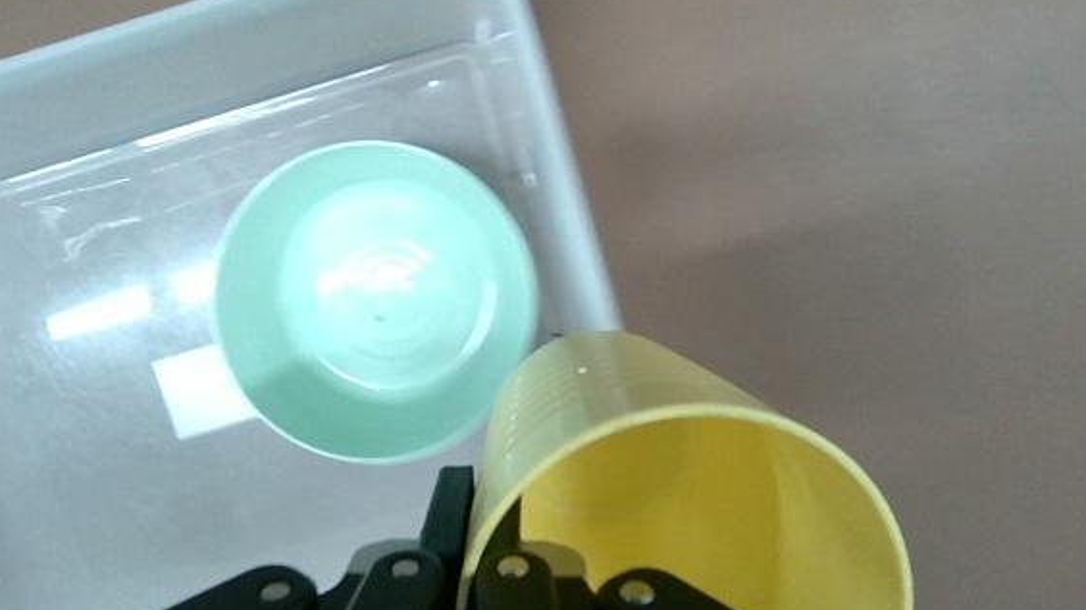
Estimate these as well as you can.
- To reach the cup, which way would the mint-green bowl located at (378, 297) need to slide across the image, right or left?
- Right.
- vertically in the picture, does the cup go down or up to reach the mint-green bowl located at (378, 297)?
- Up.
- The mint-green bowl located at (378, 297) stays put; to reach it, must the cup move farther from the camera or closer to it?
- Farther.
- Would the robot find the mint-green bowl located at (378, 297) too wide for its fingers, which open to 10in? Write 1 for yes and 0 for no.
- 0
